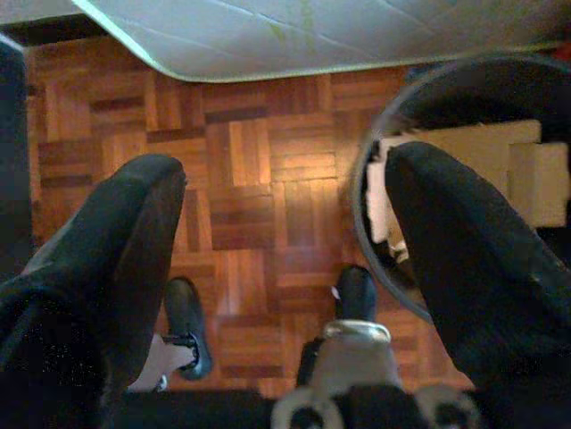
[request] What distance separates the spot at pixel 30,155 from the spot at pixel 476,209, in meters?
[reply] About 0.878 metres
[request] Is the spot at pixel 324,59 more than 0.3 metres from where the picture was taken?
[reply] Yes
[request] Looking at this photo, what's the depth of the spot at pixel 360,63, in meters?
[reply] About 0.626 metres
[request] How far off is the spot at pixel 553,178 from whoever took this picture, in meters?
[reply] About 0.448 metres
[request] Find the distance between the spot at pixel 360,16 and the spot at pixel 324,59. Give it in meters.
[reply] About 0.134 metres
[request] Looking at this photo, would you say the spot at pixel 360,16 is nearer to the camera than the spot at pixel 459,236?
[reply] No
[request] Judging by depth only, is the spot at pixel 30,155 nearer to the viewer than the spot at pixel 476,209?
[reply] No
[request] how far the spot at pixel 459,236 from the spot at pixel 553,178
Give it in meters.
[reply] About 0.489 metres
